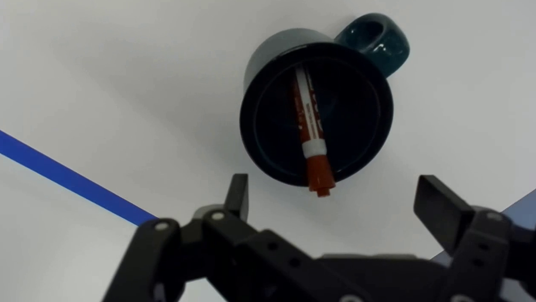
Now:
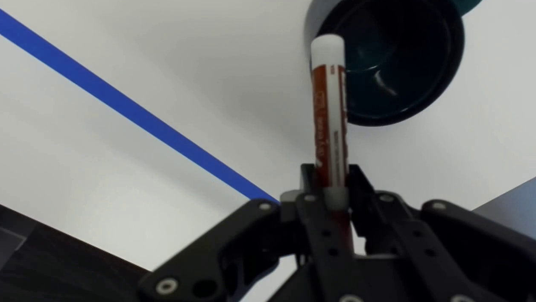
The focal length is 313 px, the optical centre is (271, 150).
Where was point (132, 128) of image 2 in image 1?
[67, 195]
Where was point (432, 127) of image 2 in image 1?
[385, 176]
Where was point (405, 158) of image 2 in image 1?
[362, 208]
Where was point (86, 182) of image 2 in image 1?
[18, 256]
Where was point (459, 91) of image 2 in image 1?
[406, 140]
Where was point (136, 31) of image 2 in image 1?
[64, 96]
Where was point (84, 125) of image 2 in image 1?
[12, 195]
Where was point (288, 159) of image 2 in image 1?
hidden
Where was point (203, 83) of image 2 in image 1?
[143, 145]
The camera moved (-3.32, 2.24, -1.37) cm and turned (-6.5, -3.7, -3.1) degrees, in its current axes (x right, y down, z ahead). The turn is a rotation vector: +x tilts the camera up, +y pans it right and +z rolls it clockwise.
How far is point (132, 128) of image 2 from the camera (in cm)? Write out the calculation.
Match in image 1: (67, 195)
Lens distortion: small
Without the rotation = (67, 195) rotated by (6.5, 3.7, 3.1) degrees = (95, 148)
Shift in x = 95 − 132 = -37 px
Pixels from centre = 95 − 271 = -176 px
Depth = (focal length × move right − pixels from centre × move ahead) ÷ shift = (313 × (-3.32) − (-176) × (-1.37)) ÷ (-37) = (-1039.16 − 241.12) ÷ (-37) = -1280.28 ÷ (-37) = 34.6 cm
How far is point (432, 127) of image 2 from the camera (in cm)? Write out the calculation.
Match in image 1: (385, 176)
Lens distortion: small
Without the rotation = (385, 176) rotated by (6.5, 3.7, 3.1) degrees = (407, 147)
Shift in x = 407 − 432 = -25 px
Pixels from centre = 407 − 271 = 136 px
Depth = (focal length × move right − pixels from centre × move ahead) ÷ shift = (313 × (-3.32) − 136 × (-1.37)) ÷ (-25) = (-1039.16 − (-186.32)) ÷ (-25) = -852.84 ÷ (-25) = 34.1 cm
